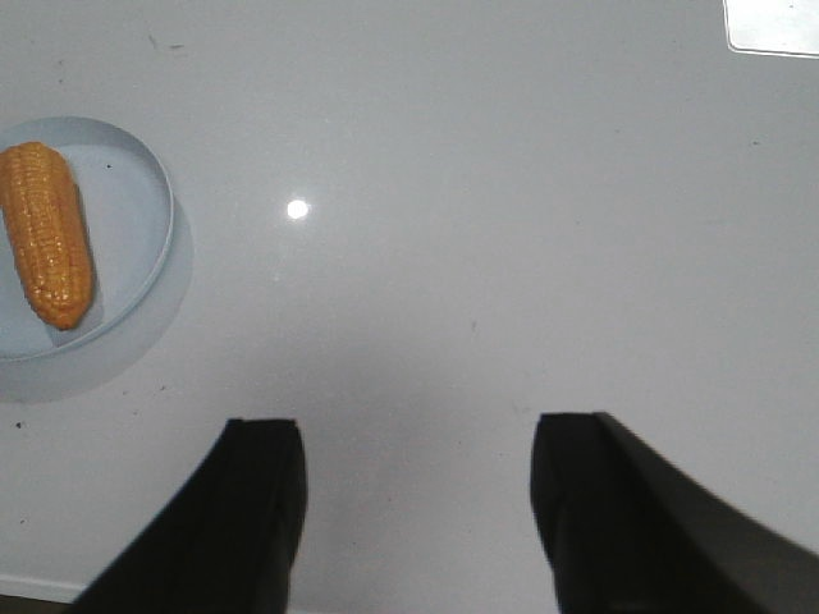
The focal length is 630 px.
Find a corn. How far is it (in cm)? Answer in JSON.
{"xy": [39, 191], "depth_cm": 40.9}
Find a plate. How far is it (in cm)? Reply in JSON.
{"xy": [123, 184], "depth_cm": 45.6}
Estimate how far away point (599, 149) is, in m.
0.46
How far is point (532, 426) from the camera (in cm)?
38.1
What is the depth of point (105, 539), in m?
0.36
